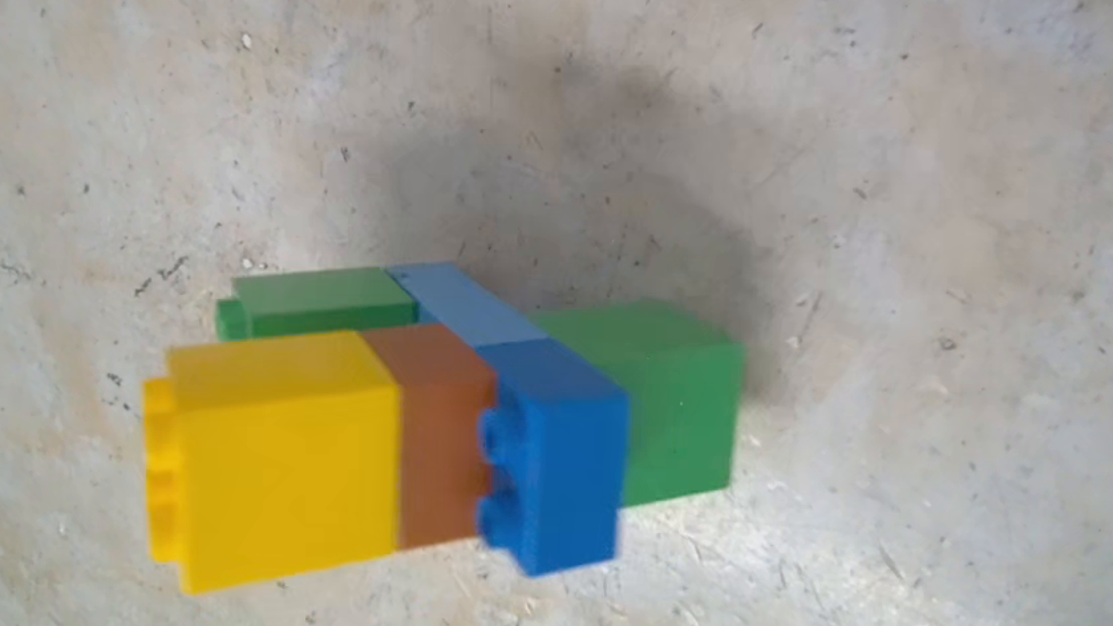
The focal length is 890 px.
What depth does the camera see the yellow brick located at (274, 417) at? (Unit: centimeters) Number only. 14.5
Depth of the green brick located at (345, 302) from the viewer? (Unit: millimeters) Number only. 191
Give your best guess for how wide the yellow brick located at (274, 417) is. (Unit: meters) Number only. 0.041
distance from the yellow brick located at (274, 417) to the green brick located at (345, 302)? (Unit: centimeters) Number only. 4.8
